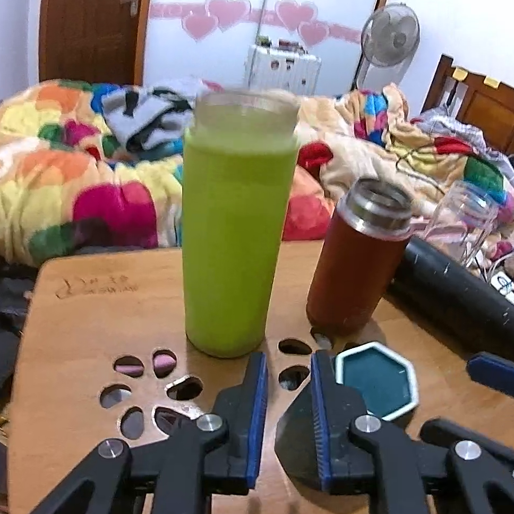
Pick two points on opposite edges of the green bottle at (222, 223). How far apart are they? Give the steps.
Actual span ≈ 5.7 cm
Edge pixels: (182, 222), (283, 225)
Apparent span = √((283 − 182)² + (225 − 222)²) = 101 px
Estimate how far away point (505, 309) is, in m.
0.267
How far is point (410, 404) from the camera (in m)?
0.143
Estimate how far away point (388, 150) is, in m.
0.874
